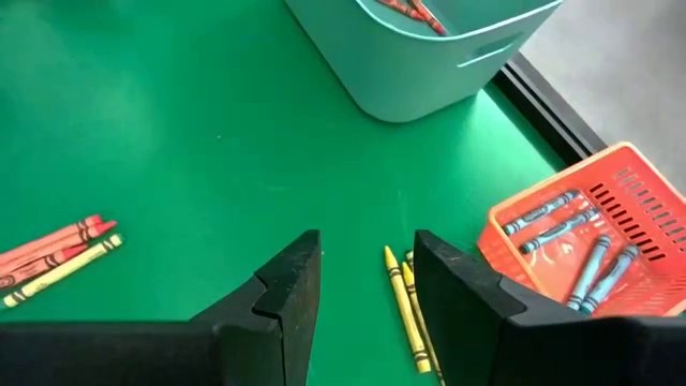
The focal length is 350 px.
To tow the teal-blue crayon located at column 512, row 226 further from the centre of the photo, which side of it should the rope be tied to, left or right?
Right.

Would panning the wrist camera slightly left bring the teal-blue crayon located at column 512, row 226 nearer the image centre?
No.

